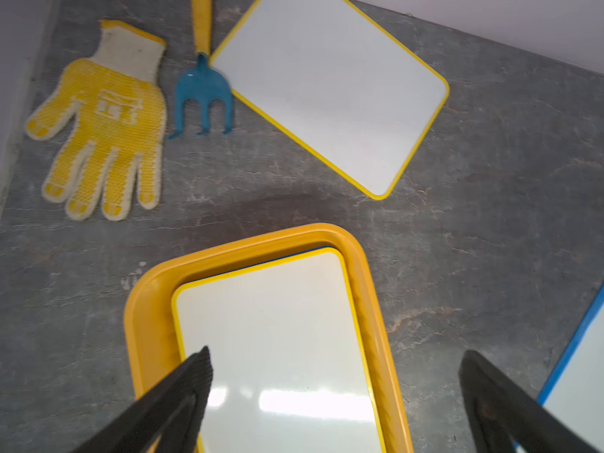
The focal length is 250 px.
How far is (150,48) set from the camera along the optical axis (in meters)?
0.348

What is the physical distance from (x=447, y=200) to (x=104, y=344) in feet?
1.588

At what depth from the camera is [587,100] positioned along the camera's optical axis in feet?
1.240

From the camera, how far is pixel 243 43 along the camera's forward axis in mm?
363

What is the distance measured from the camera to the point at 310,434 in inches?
12.41

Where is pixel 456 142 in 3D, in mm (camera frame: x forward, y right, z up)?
(365, 238, 120)

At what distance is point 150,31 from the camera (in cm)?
36.1

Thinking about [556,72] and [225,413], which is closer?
[225,413]

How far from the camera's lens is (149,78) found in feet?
1.140

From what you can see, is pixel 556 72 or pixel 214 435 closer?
pixel 214 435

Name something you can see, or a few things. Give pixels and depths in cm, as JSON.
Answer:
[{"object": "yellow glove", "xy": [100, 126], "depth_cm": 34.3}, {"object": "small blue rake", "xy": [204, 93], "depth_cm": 35.2}]

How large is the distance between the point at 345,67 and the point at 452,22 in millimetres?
194

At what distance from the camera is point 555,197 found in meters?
0.364

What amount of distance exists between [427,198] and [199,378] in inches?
14.02

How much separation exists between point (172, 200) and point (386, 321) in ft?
1.059

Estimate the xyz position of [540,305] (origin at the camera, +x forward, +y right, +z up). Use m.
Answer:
(0.352, 0.363, -0.112)

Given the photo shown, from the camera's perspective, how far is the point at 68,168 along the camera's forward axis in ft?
1.107

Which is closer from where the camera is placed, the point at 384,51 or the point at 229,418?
the point at 229,418
